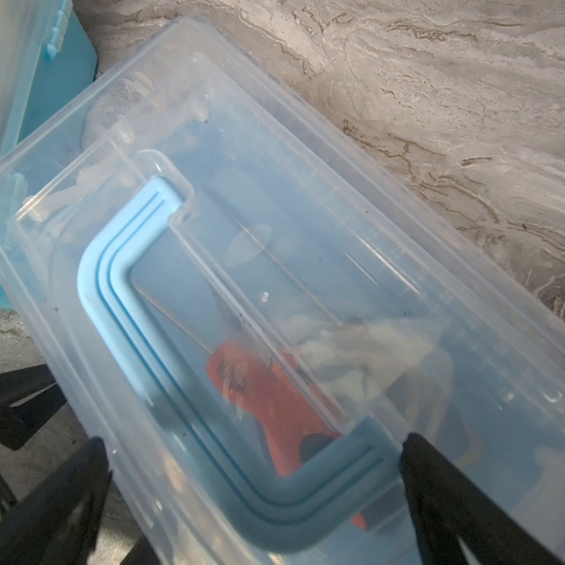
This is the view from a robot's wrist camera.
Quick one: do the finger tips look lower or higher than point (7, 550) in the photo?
The finger tips are higher in the photo.
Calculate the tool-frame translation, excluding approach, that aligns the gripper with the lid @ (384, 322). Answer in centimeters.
Go 8.5 centimeters to the right and 3.4 centimeters down.
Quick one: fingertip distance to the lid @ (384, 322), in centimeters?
Around 15.0 centimeters, I'd say.
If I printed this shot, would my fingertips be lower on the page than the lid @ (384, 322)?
Yes.
